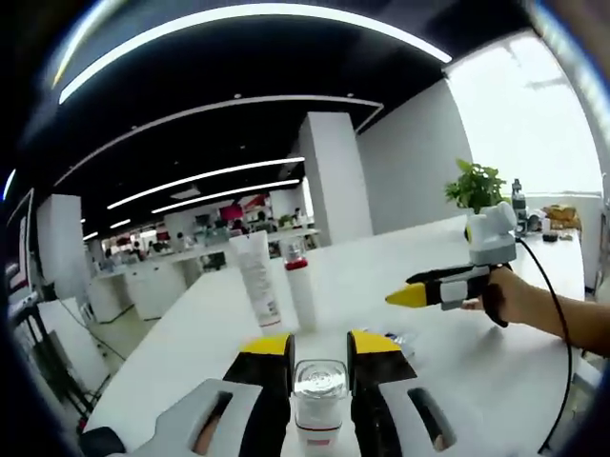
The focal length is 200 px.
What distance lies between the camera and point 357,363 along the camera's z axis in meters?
0.071

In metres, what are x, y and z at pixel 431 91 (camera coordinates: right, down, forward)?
(1.616, -2.068, 1.880)

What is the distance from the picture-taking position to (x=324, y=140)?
3004mm

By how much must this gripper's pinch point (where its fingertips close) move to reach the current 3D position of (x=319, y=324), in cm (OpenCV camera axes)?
(1.2, 10.6, 23.3)

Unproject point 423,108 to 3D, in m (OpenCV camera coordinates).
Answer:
(1.569, -1.915, 2.138)

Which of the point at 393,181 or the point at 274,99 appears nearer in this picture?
the point at 274,99

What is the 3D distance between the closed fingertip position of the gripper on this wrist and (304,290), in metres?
0.204

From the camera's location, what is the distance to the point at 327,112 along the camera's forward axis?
2.948 meters

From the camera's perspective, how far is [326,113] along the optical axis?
9.650 feet

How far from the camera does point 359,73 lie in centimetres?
201.8

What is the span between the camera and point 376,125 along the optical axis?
10.699ft

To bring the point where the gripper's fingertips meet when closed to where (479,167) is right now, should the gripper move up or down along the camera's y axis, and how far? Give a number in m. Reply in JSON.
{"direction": "up", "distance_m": 0.439}

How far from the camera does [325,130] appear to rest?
2982 millimetres

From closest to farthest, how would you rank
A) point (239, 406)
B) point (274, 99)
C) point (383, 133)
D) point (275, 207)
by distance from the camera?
point (239, 406) < point (274, 99) < point (383, 133) < point (275, 207)

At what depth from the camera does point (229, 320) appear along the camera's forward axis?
417 millimetres

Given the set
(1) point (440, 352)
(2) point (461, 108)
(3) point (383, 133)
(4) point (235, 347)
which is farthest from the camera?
(3) point (383, 133)

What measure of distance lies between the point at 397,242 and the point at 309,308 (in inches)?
29.33

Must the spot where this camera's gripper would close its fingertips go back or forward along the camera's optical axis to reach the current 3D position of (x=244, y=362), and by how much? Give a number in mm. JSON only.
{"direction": "back", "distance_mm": 50}

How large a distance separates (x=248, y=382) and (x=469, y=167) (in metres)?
1.193

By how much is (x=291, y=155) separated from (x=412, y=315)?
4811 mm

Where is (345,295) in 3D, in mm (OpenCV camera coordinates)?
(73, 130, 466)

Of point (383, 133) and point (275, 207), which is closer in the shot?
point (383, 133)

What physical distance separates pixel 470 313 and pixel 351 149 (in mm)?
3354

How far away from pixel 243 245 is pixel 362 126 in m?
4.089

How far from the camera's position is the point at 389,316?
0.331 meters

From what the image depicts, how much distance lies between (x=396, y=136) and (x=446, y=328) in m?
3.442

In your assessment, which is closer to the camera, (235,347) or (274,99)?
(235,347)
